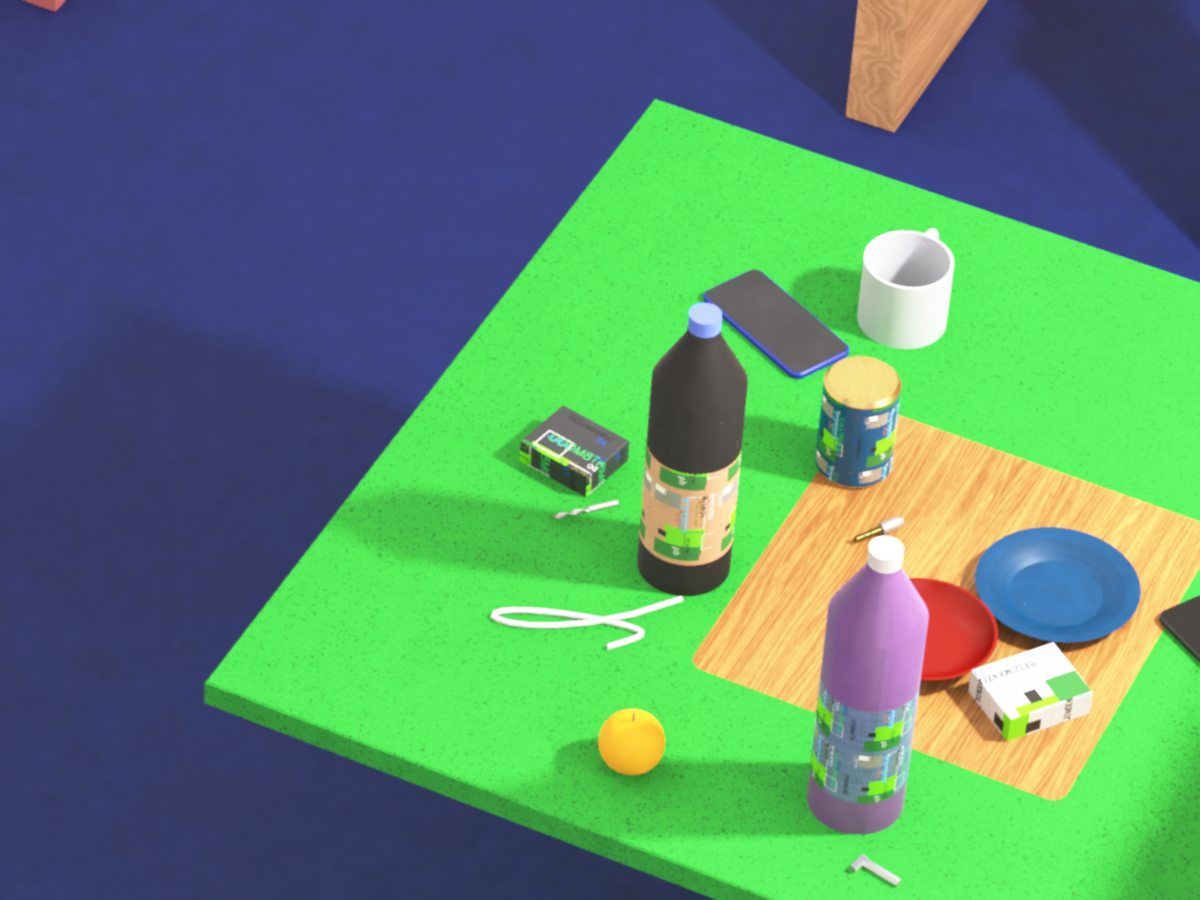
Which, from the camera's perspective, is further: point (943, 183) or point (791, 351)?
point (943, 183)

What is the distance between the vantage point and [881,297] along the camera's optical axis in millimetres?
5150

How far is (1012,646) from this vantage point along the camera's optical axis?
192.15 inches

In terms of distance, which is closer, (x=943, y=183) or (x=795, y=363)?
(x=795, y=363)

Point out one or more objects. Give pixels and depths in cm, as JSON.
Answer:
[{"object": "hex key", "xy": [874, 869], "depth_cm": 465.5}, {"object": "mug", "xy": [905, 289], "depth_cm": 513.1}]

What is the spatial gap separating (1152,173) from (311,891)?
156.5cm

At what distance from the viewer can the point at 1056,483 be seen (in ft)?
16.565

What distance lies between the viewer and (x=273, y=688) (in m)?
4.790

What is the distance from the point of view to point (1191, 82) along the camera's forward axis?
6.518 m

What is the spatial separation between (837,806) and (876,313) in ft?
2.196

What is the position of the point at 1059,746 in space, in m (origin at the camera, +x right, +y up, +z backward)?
(0.418, -0.270, -4.788)

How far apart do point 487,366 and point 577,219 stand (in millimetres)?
245

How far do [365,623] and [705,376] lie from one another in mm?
402

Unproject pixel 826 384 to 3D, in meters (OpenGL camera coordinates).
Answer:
(0.214, 0.062, -4.975)

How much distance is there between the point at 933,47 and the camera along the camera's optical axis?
644.5 cm

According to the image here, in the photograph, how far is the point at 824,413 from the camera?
4.990 metres

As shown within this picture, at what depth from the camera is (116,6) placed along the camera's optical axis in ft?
21.380

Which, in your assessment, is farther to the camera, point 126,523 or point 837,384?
point 126,523
